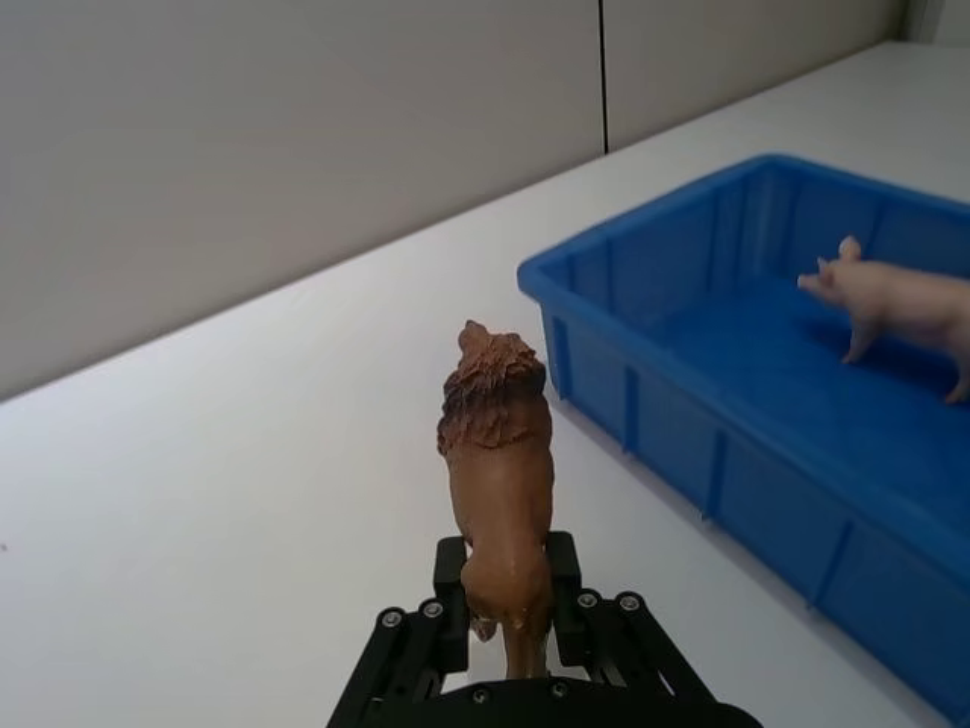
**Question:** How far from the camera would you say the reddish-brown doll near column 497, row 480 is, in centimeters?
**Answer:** Maybe 16.1 cm.

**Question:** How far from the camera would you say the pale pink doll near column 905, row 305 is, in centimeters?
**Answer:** Maybe 25.4 cm.

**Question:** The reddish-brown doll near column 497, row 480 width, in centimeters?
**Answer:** Roughly 2.8 cm.

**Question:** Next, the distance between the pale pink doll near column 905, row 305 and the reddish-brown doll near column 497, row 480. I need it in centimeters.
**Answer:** It's about 20.7 cm.

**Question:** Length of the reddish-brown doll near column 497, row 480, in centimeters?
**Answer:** Estimated 8.0 cm.

